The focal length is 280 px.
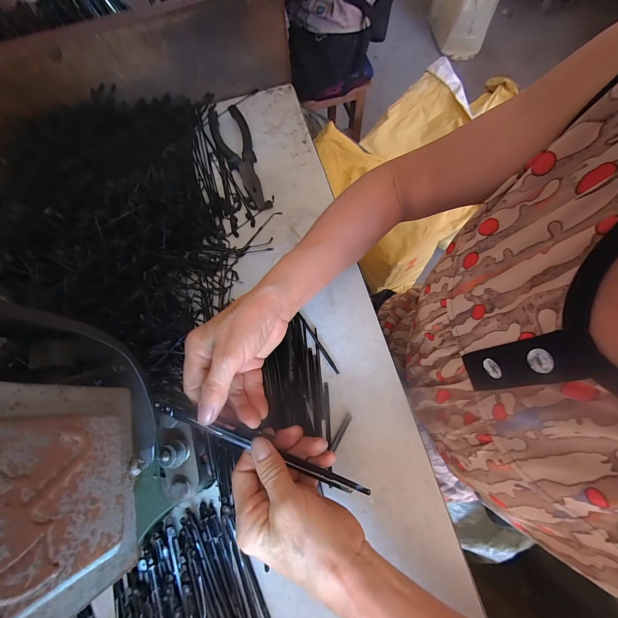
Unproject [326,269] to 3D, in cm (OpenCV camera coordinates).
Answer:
(1.7, -3.9, 26.9)

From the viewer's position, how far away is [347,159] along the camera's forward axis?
2.164 ft

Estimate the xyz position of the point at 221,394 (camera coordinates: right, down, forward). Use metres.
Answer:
(-0.068, 0.067, 0.216)

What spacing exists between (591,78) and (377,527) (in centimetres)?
37.1

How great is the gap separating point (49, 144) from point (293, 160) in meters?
0.329

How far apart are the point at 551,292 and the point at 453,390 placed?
0.374ft

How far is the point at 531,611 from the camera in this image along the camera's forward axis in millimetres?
560

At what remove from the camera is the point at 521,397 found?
18.9 cm

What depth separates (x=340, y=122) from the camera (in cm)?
106.8

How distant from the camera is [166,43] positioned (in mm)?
378

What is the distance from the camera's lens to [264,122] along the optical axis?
1.407 ft

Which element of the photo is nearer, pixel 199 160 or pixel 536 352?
pixel 536 352

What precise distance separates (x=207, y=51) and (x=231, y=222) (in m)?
0.257

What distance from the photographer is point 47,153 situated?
1.213 ft

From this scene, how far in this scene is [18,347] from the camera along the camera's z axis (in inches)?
5.78

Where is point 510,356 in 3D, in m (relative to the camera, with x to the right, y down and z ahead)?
(0.141, 0.033, 0.195)

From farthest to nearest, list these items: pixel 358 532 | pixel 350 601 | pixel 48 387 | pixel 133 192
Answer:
pixel 133 192 > pixel 358 532 > pixel 350 601 > pixel 48 387

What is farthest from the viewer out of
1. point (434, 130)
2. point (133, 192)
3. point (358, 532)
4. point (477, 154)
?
point (434, 130)

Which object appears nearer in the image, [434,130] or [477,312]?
[477,312]

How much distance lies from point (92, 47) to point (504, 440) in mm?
626

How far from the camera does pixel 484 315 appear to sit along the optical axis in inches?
8.36

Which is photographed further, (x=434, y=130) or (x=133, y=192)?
(x=434, y=130)

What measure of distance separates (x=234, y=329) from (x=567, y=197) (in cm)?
23.5
